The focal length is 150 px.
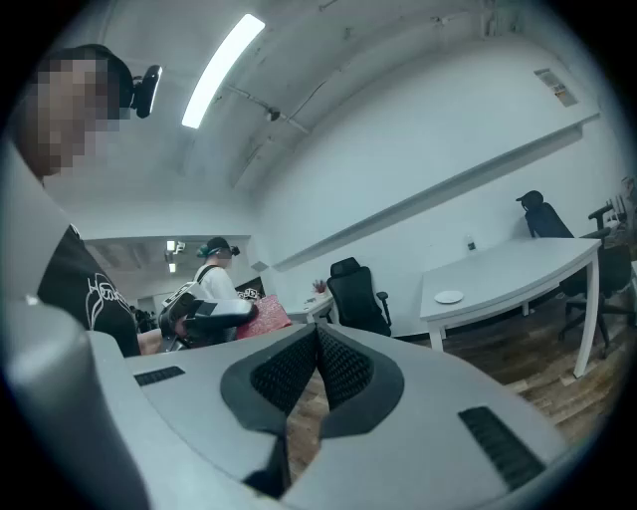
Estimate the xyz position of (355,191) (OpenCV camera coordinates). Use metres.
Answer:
(0.404, -0.663, 1.542)

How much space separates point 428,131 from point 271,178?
2.33 metres

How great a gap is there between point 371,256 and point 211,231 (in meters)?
2.28

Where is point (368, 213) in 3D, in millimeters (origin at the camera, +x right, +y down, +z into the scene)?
(516, -403, 1479)

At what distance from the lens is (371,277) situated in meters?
1.66

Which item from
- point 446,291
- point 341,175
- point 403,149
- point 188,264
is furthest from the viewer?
point 188,264

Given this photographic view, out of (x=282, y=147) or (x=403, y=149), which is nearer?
(x=403, y=149)

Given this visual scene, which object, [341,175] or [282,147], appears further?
[282,147]

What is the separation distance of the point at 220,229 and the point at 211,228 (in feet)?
0.46

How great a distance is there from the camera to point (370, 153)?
1.39m

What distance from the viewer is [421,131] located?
1.05 meters

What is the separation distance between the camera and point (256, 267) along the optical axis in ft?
8.56

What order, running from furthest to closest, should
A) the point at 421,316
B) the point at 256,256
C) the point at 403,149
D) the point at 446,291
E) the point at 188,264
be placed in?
the point at 188,264 > the point at 256,256 > the point at 403,149 > the point at 446,291 > the point at 421,316

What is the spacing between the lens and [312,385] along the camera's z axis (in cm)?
127.8

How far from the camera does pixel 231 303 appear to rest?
6.03 inches

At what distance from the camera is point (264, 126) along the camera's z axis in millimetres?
1725

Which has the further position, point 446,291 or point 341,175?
point 341,175

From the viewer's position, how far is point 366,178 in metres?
1.45

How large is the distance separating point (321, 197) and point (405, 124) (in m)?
1.25

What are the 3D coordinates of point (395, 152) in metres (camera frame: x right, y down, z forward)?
(0.766, -0.995, 1.242)

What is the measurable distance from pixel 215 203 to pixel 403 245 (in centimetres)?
277.6

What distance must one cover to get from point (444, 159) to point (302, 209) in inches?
67.64

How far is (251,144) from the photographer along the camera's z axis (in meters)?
1.91
